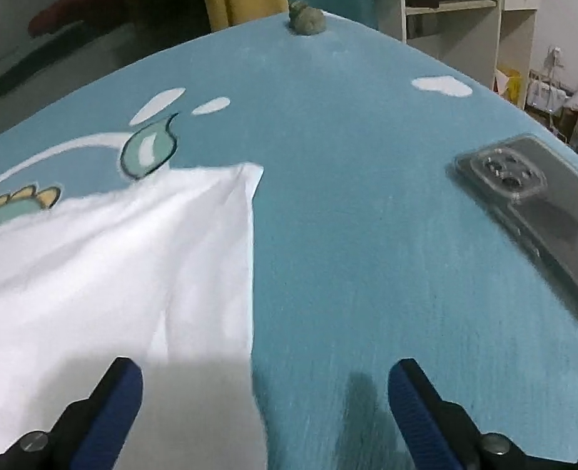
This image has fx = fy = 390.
(1) Give the depth of the spot at pixel 439,286 relative to the camera. I need it in cm. No need to be exact. Don't use digits.
Solution: Fifteen centimetres
(2) What is the distance between the spot at pixel 553,455 and the spot at pixel 380,276, measured point to point? I need it in cm. No need to be exact. Don't use digits.
Solution: Eleven centimetres
(3) is the spot at pixel 553,455 more distant from the lens than the spot at pixel 258,308
Solution: No
(4) Check whether the distance from the camera to the spot at pixel 80,275 exceeds 10 centimetres.
Solution: Yes
(5) What's the as-the-crow-flies distance from the spot at pixel 258,308 to the spot at pixel 80,275? I need it in cm. No need to be exact. Don't use digits.
Solution: Eleven centimetres
(6) How far does the camera sit from the spot at pixel 380,276? I need it in cm. No need to be exact. Don't use digits.
Solution: Sixteen centimetres
(7) Distance from camera to the spot at pixel 466,129 minus distance to the spot at pixel 57,402: what is it? I need it in cm. No need to be exact. Don't use digits.
Solution: Nine centimetres
